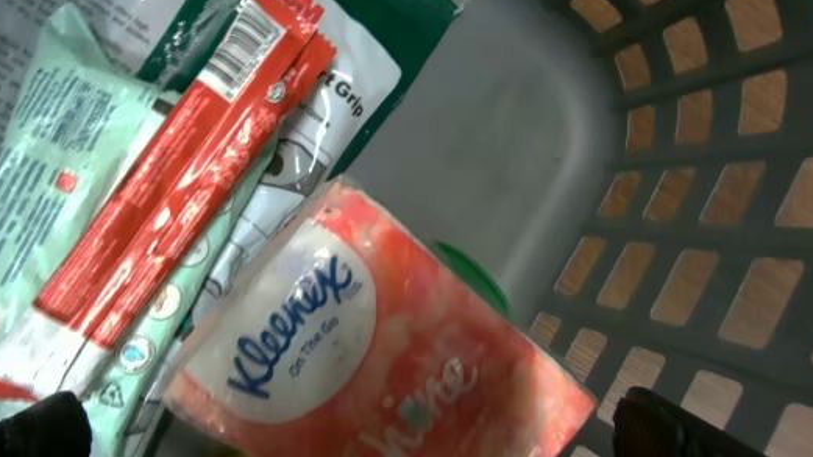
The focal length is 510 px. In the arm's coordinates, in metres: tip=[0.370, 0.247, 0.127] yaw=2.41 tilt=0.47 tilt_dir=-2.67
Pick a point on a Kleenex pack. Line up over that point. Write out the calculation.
Kleenex pack: pixel (383, 371)
Spot straight below the gripper: (346, 418)
Error right in the image: about 0.007 m
Error up in the image: about 0.009 m
Image right, in the arm's axes = (cos(yaw), sin(yaw)) = (cos(2.41), sin(2.41)) = (-0.744, 0.668)
Image up, in the arm's axes = (-sin(yaw), cos(yaw)) = (-0.668, -0.744)
Move = error right * image right + error up * image up = 0.007 * (-0.744, 0.668) + 0.009 * (-0.668, -0.744) = (-0.011, -0.002) m
Target = tip + move = (0.370, 0.247) + (-0.011, -0.002) = (0.359, 0.245) m
Length of the move = sqrt((-0.011)^2 + (-0.002)^2) = 0.011 m
Already lined up (within 0.02 m)? 0.011 < 0.02, so yes
